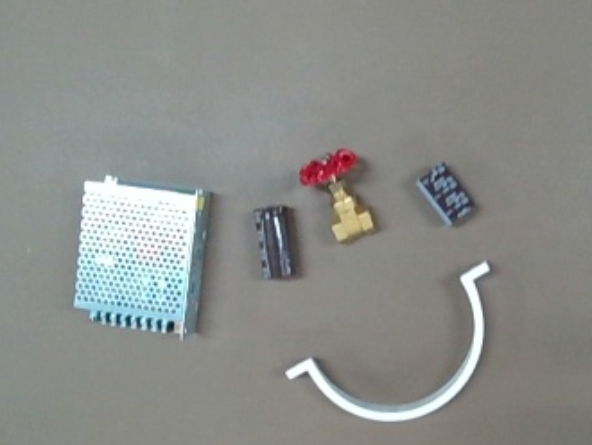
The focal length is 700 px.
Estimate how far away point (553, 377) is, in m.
0.617
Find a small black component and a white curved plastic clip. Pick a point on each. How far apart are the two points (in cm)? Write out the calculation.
Small black component: at (273, 219), depth ≈ 60.0 cm
White curved plastic clip: at (368, 410), depth ≈ 61.2 cm
Offset across the image ≈ 18.5 cm
Depth offset = 61.2 − 60.0 = 1.2 cm
Total distance = √(offset across the image² + depth offset²) = √(18.5² + 1.2²) = 18.5 cm
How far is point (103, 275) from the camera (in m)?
0.606
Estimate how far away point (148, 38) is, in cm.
61.5
